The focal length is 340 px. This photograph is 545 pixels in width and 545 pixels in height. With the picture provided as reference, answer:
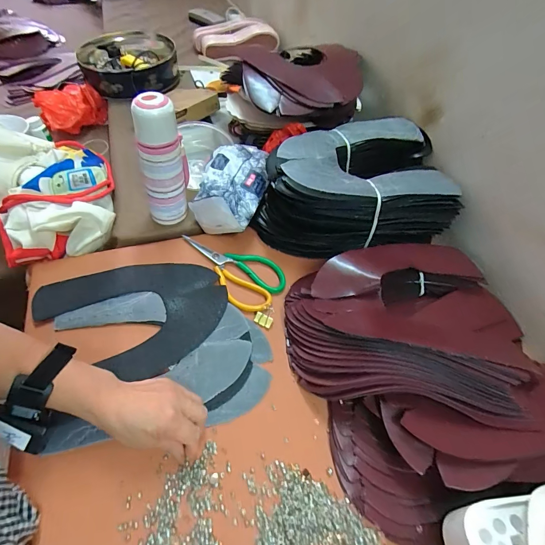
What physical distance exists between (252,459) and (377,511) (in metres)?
0.141

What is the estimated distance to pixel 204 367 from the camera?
44.9 centimetres

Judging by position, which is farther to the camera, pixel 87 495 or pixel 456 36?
pixel 456 36

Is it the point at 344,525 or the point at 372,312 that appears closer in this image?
the point at 344,525

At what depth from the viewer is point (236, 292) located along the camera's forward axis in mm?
520

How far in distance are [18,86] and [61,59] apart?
190 millimetres

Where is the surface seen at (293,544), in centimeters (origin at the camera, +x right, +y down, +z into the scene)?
(1.9, 27.7, 36.0)

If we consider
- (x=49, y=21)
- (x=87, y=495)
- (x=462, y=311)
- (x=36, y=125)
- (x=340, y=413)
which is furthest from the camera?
(x=49, y=21)

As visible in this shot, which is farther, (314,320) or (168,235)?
(168,235)

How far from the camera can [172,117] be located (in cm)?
45.6

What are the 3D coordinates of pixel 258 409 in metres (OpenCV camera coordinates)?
(-0.020, 0.172, 0.434)

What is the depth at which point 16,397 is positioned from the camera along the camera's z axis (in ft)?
1.019

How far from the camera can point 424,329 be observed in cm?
47.9

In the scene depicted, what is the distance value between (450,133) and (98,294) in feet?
2.037

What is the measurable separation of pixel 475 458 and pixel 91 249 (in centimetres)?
59.0

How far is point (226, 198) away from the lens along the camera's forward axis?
513 millimetres

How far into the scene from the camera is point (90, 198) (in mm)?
558

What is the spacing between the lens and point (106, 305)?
0.480 m

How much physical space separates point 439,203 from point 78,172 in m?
0.603

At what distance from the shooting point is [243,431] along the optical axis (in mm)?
418

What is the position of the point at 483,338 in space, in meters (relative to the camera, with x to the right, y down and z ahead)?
(0.284, 0.087, 0.492)

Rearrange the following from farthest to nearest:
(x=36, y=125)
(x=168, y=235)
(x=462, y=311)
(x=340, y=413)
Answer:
1. (x=36, y=125)
2. (x=168, y=235)
3. (x=462, y=311)
4. (x=340, y=413)

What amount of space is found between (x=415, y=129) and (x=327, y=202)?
0.251m
